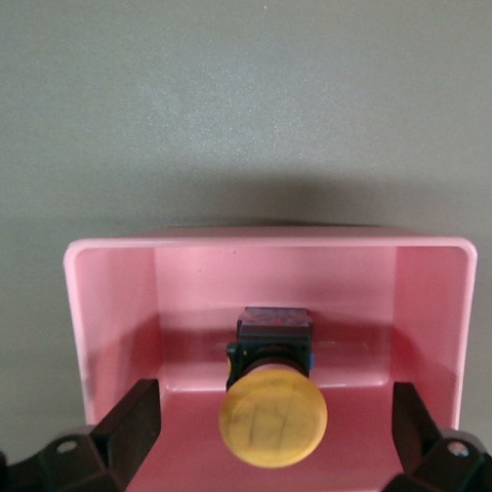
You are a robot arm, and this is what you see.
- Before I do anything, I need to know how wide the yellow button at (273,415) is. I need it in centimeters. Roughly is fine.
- I'd estimate 4 cm.
